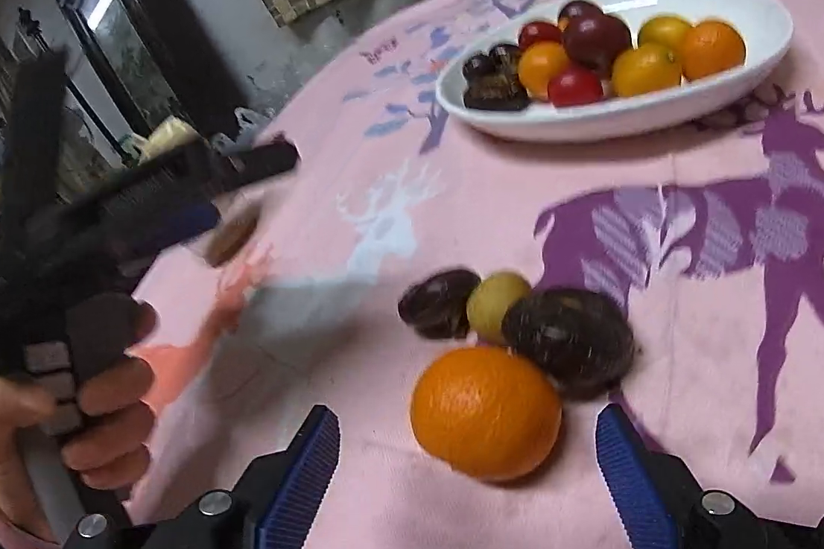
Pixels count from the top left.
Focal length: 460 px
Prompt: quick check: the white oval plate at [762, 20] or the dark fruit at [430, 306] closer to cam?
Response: The dark fruit.

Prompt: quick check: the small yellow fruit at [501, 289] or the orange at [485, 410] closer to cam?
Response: The orange.

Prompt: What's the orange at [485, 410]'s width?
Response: Approximately 4.4 cm.

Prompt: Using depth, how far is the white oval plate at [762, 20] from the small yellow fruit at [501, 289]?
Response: Approximately 26.8 cm.

